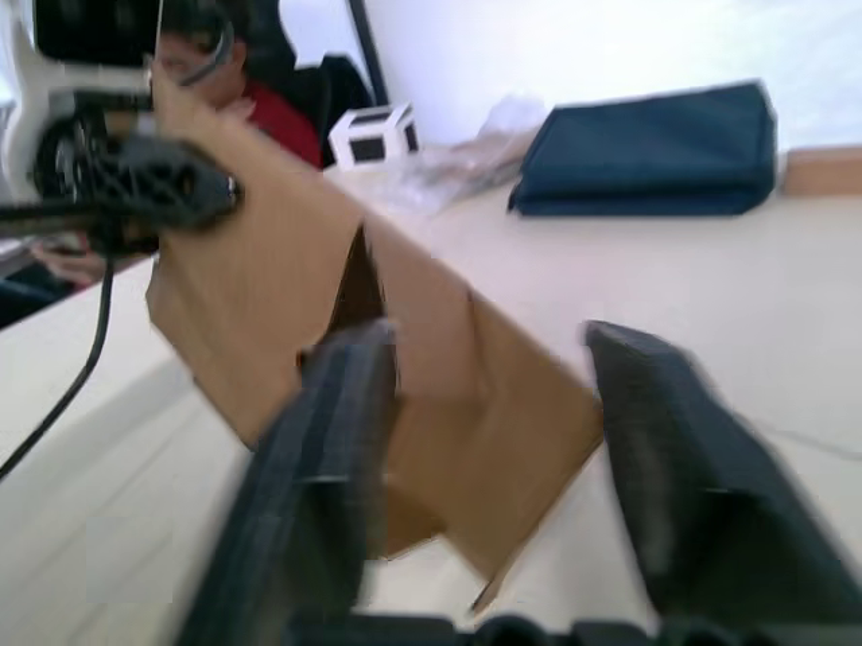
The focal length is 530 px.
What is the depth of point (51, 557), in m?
0.287
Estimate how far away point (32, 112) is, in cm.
17.6
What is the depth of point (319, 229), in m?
0.136
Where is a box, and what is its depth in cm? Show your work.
Pixel: (369, 135)
Opposite edges: (330, 143), (415, 128)
Size in pixels = sqrt((415 - 330)^2 + (143 - 128)^2) = 86 px
Real size: about 13.6 cm
Depth = focal length * real size / size in pixels = 530 * 13.6 / 86 = 83.8 cm
